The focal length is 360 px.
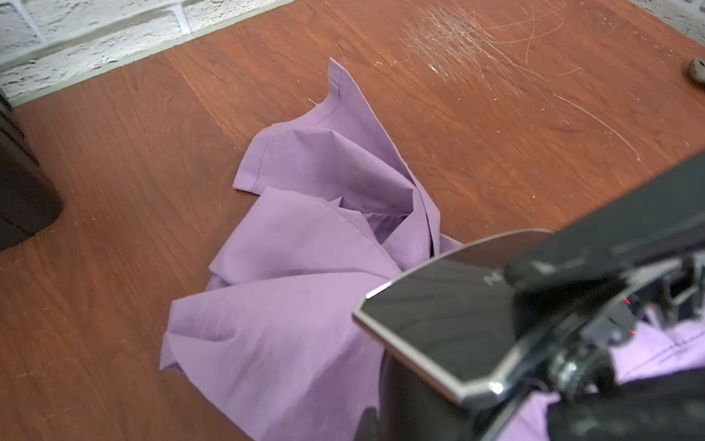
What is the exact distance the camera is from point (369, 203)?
33.2 cm

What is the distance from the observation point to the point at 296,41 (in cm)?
46.1

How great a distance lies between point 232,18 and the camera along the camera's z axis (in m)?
0.49

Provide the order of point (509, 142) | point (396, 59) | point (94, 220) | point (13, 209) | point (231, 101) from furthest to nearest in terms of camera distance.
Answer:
point (396, 59)
point (231, 101)
point (509, 142)
point (94, 220)
point (13, 209)

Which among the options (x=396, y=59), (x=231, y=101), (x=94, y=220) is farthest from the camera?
(x=396, y=59)

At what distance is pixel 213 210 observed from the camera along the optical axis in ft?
1.13

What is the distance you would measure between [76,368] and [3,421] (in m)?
0.04

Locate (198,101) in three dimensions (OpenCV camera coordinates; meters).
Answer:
(-0.163, -0.120, 0.413)

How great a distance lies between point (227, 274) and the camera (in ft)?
0.89

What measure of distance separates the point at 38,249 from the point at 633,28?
72.8 centimetres

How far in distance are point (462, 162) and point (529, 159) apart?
74 mm

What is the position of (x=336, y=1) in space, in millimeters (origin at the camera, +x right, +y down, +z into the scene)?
(-19, -282, 501)

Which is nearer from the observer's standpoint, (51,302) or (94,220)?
(51,302)

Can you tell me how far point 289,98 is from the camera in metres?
0.41

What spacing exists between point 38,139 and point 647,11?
0.81m

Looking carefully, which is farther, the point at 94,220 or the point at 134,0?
the point at 134,0

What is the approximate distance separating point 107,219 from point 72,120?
13.1 cm

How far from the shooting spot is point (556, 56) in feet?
1.46

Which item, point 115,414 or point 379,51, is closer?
point 115,414

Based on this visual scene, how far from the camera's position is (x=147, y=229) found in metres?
0.34

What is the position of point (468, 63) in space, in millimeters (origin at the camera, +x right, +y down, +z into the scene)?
(147, -184, 439)

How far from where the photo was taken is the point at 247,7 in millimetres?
516

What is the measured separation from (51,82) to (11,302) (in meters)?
0.26
